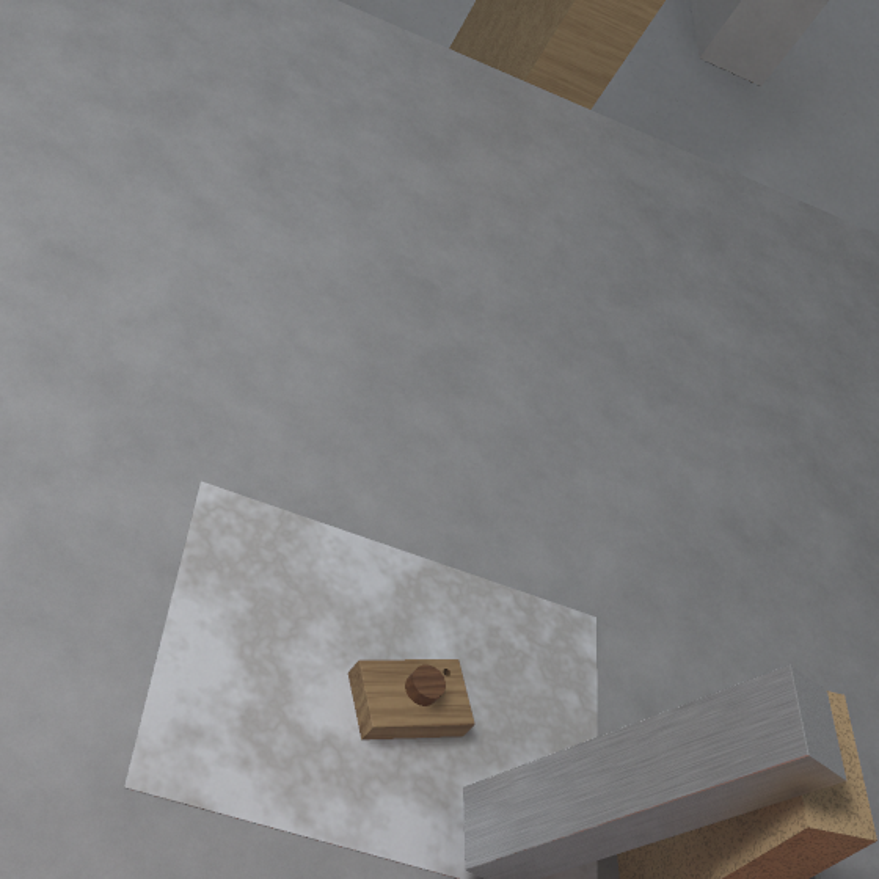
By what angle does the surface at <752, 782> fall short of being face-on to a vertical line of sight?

Approximately 90 deg

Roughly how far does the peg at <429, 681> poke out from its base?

Approximately 1.2cm

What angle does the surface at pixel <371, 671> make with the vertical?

Approximately 89 deg

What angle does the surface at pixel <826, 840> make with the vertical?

Approximately 0 deg

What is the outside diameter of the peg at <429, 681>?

Approximately 2.4cm

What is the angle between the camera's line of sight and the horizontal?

Approximately 44 deg

